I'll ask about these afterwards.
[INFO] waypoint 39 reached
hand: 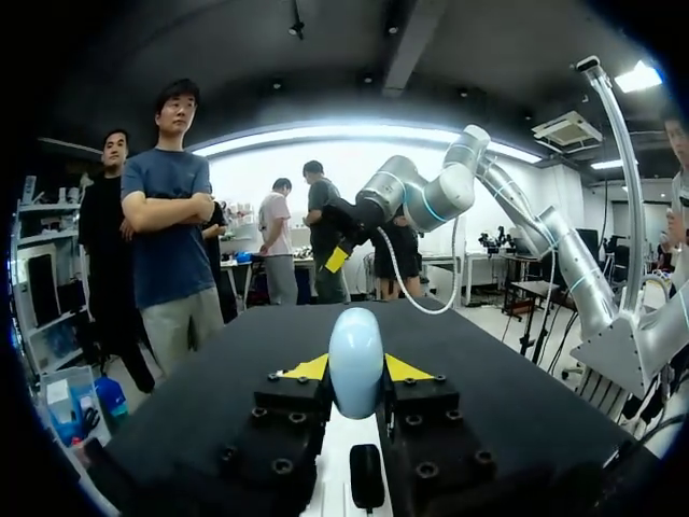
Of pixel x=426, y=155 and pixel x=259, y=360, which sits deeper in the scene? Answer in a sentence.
Looking at pixel x=426, y=155 and pixel x=259, y=360, the one further back is pixel x=426, y=155.
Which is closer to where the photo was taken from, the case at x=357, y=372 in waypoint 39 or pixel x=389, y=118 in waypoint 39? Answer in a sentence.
Looking at the case at x=357, y=372 in waypoint 39 and pixel x=389, y=118 in waypoint 39, what sits nearer the lens is the case at x=357, y=372 in waypoint 39.
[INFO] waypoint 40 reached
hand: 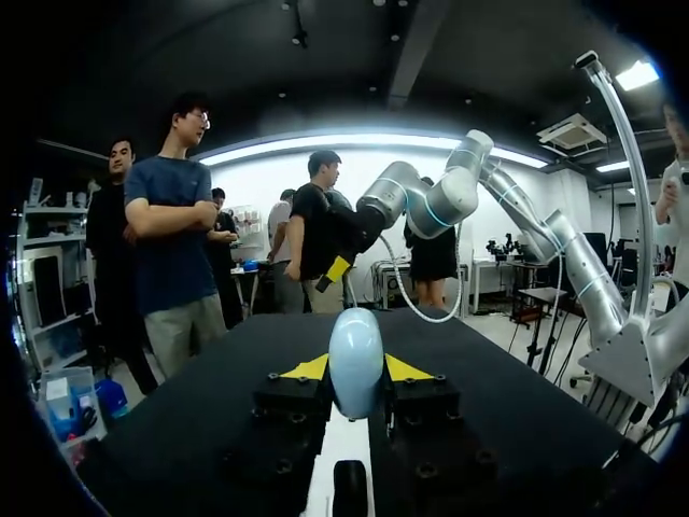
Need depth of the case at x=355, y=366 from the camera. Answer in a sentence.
From where the picture was taken, the case at x=355, y=366 is about 0.09 m away.
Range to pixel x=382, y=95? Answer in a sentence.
Seen from the camera, pixel x=382, y=95 lies at a depth of 2.44 m.
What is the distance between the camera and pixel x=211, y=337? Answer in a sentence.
The camera sees pixel x=211, y=337 at a depth of 0.76 m.
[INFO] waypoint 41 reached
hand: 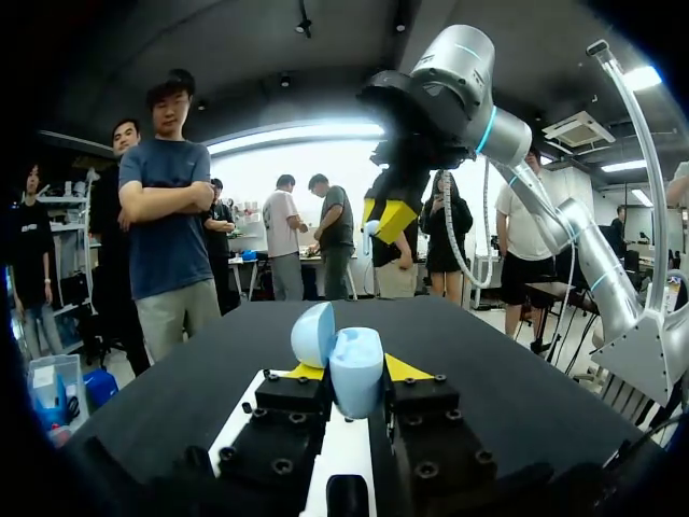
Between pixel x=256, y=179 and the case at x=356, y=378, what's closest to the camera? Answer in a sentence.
Comparing pixel x=256, y=179 with the case at x=356, y=378, the nearer to the camera is the case at x=356, y=378.
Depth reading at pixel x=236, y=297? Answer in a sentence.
The image puts pixel x=236, y=297 at a depth of 2.59 m.
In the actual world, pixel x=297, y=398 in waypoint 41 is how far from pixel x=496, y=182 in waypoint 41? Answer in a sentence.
From pixel x=297, y=398 in waypoint 41 to pixel x=496, y=182 in waypoint 41 it is 4.00 m.
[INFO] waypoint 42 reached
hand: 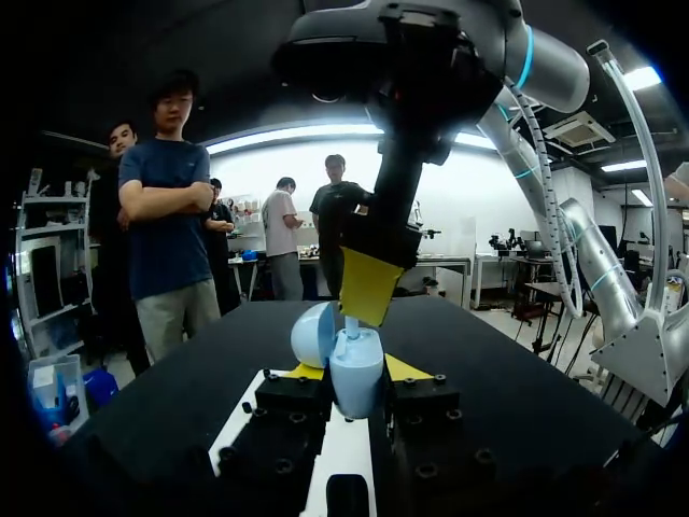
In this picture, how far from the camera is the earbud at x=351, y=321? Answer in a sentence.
The earbud at x=351, y=321 lies at roughly 0.11 m from the camera.
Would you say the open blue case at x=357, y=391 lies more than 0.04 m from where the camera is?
yes
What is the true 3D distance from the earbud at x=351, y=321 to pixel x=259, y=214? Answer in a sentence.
Measured in 3D, the distance from the earbud at x=351, y=321 to pixel x=259, y=214 is 3.32 m.
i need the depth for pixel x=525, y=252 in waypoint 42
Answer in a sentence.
The distance from the camera to pixel x=525, y=252 in waypoint 42 is 2.49 m.
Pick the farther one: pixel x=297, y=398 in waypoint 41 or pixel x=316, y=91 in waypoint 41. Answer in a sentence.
Looking at pixel x=297, y=398 in waypoint 41 and pixel x=316, y=91 in waypoint 41, the one further back is pixel x=316, y=91 in waypoint 41.
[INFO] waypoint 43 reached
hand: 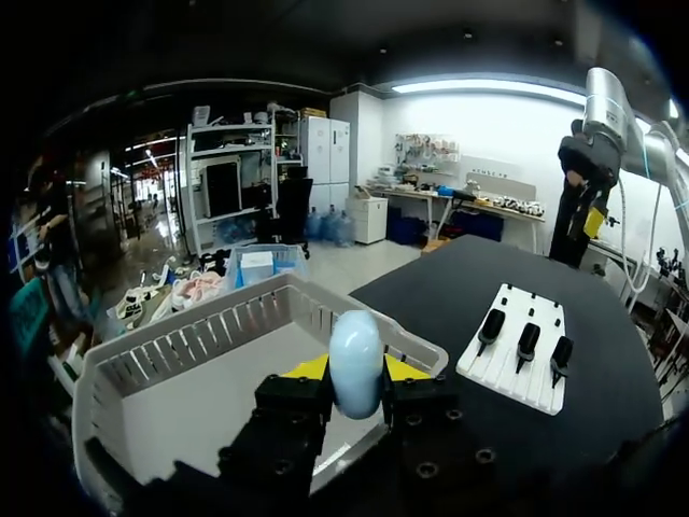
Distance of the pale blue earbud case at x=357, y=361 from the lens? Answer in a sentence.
The pale blue earbud case at x=357, y=361 lies at roughly 0.09 m from the camera.
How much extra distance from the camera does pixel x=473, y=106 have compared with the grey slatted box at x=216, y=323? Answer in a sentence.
The depth of pixel x=473, y=106 exceeds that of the grey slatted box at x=216, y=323 by 2.12 m.
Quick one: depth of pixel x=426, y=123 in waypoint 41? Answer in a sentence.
The z-distance from the camera to pixel x=426, y=123 in waypoint 41 is 0.17 m.
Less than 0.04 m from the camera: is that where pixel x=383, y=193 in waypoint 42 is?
no
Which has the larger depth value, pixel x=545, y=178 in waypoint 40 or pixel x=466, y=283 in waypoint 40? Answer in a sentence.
Checking pixel x=545, y=178 in waypoint 40 against pixel x=466, y=283 in waypoint 40, the farther from the camera turns out to be pixel x=545, y=178 in waypoint 40.
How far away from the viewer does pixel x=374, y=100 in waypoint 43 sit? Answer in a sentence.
Judging by eye, pixel x=374, y=100 in waypoint 43 is 3.27 m from the camera.
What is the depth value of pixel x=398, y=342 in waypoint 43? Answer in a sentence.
Seen from the camera, pixel x=398, y=342 in waypoint 43 lies at a depth of 0.20 m.
